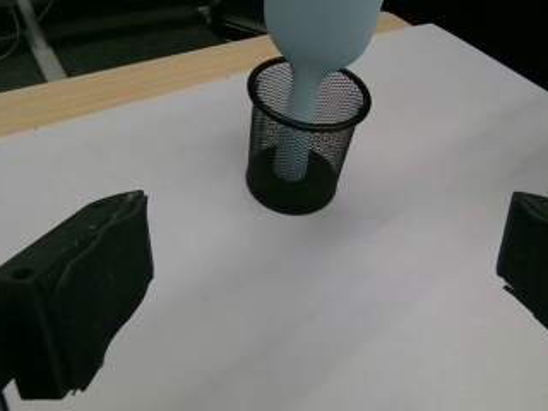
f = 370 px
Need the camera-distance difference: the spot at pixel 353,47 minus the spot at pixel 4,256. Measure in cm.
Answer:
-3.7 cm
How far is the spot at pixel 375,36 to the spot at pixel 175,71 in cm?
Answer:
29.4 cm
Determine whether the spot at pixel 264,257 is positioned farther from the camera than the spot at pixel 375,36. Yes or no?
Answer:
no
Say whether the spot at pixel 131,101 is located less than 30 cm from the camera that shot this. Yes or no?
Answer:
no
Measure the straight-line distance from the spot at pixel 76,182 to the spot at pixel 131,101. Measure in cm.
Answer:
14.0 cm
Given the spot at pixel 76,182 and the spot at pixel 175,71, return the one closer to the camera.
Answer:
the spot at pixel 76,182
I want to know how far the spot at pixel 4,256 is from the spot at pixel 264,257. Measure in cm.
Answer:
18.0 cm
